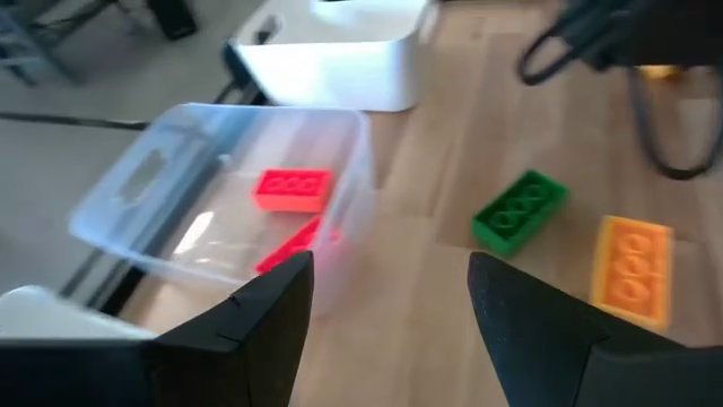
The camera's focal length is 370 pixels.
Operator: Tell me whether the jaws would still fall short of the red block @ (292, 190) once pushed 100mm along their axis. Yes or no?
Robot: yes
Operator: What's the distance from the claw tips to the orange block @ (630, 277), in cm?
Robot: around 17.4cm
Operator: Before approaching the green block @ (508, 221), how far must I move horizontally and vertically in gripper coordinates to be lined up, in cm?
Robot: right: 8.9cm / down: 3.9cm
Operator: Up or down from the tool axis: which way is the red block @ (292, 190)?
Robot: down
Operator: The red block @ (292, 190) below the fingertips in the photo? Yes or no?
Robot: no
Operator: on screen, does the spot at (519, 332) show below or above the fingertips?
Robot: below
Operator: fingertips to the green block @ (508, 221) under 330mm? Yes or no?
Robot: yes
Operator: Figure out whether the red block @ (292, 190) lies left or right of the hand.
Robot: left
